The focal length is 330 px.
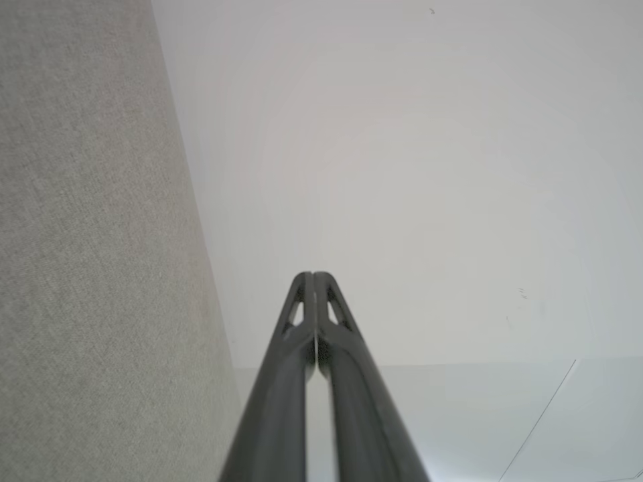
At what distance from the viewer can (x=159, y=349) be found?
27.4cm

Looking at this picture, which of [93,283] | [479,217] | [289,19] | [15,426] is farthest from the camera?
[479,217]

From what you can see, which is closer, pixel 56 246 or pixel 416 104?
pixel 56 246

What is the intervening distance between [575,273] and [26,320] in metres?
0.801

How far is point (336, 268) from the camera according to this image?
67.5 cm

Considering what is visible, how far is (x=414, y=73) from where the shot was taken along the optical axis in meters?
0.471

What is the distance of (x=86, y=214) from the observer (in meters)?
0.191

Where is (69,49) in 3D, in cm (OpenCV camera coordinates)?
(-14.5, -11.0, 17.8)

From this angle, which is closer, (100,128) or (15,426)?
(15,426)

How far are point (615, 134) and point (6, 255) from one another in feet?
2.281

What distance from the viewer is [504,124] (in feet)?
1.628

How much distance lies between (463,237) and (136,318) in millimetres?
553

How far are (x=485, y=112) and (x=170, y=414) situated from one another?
0.555m

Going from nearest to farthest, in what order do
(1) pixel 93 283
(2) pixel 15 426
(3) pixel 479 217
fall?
(2) pixel 15 426 → (1) pixel 93 283 → (3) pixel 479 217

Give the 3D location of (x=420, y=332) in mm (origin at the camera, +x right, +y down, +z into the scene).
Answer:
(229, 210, 768)

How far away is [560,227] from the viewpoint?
583 millimetres

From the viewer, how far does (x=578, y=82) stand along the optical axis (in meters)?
0.444

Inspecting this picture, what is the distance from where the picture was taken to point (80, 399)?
0.621 feet

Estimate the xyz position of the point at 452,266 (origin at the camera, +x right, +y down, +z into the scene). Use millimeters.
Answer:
(258, 49, 656)

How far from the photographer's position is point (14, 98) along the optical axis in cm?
14.4

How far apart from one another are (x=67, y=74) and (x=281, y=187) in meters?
0.415

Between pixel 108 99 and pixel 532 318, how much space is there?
2.697 ft

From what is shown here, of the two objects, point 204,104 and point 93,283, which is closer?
point 93,283
